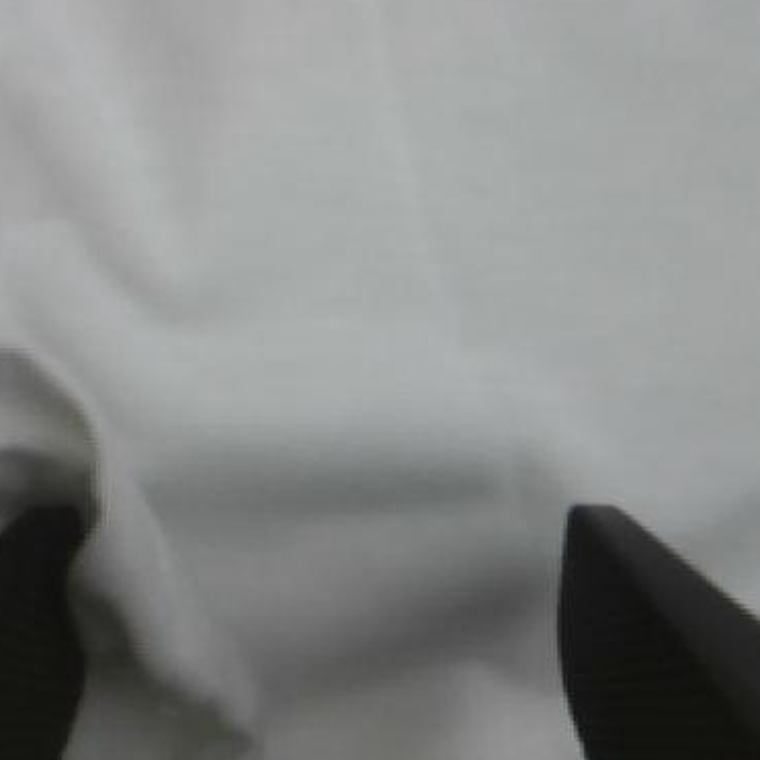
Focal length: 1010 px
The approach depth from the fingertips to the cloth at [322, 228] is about 0.03 m.
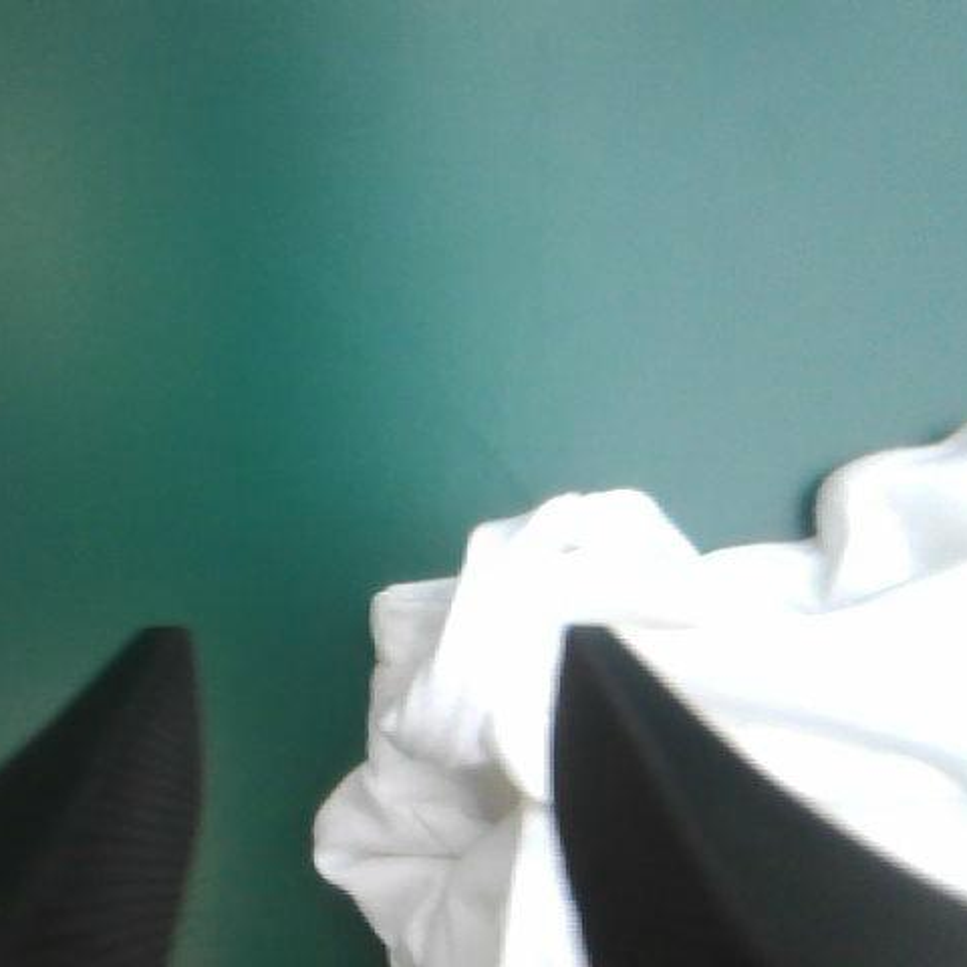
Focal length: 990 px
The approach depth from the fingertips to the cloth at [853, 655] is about 0.08 m.
